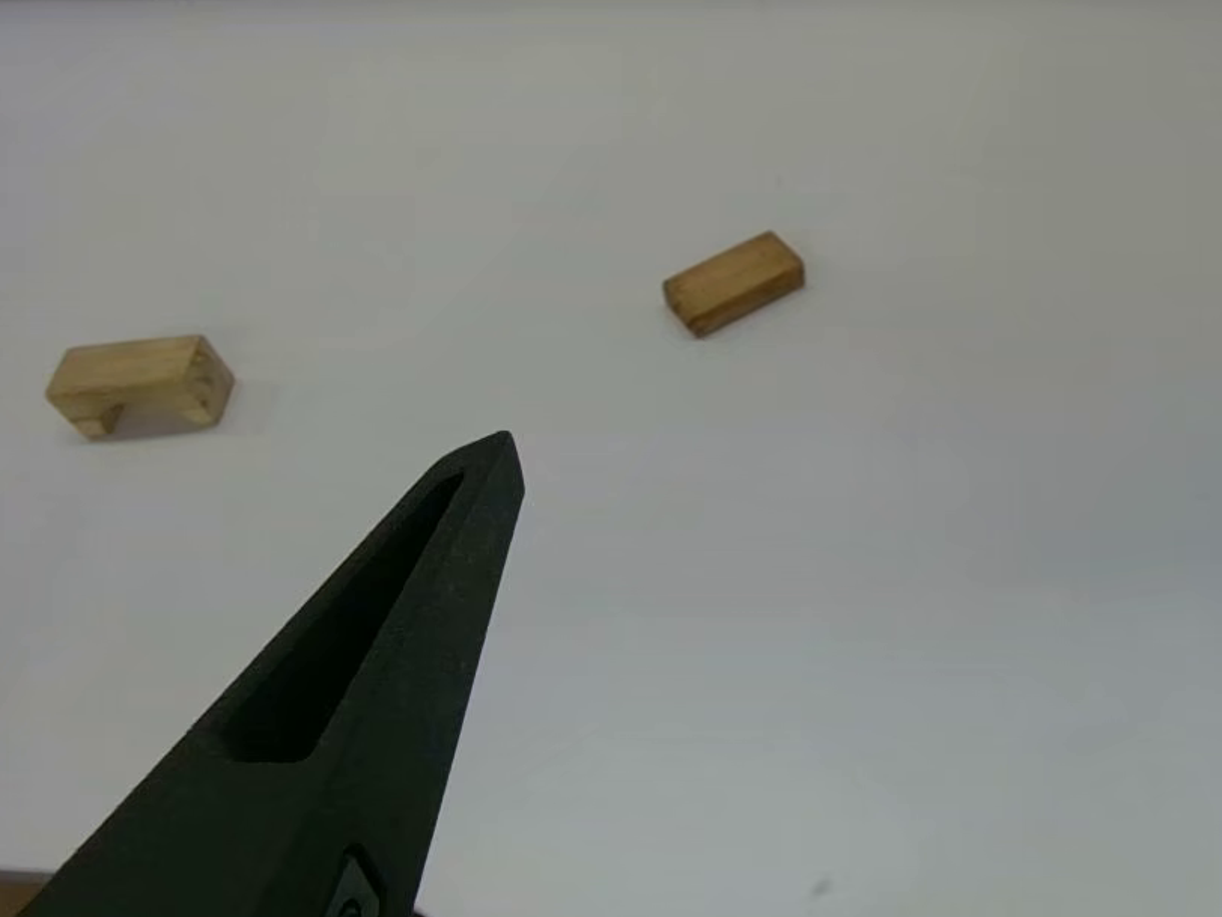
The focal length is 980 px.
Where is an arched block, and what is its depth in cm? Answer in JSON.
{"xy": [137, 381], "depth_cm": 40.9}
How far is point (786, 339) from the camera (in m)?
0.469
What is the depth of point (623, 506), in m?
0.418
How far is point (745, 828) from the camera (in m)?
0.340
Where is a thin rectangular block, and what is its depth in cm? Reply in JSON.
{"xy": [733, 282], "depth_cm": 45.5}
